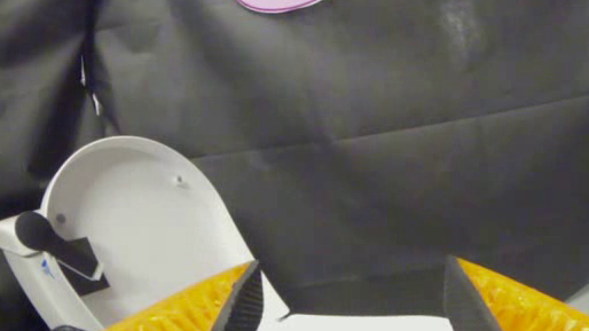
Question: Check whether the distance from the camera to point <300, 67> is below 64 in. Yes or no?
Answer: Yes

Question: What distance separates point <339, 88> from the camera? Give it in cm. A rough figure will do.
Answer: 73 cm

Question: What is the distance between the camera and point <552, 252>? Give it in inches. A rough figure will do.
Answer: 28 in

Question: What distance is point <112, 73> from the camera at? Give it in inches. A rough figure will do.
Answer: 31 in

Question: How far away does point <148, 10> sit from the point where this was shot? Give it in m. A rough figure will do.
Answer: 0.78 m

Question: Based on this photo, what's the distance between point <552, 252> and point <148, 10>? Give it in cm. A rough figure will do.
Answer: 117 cm

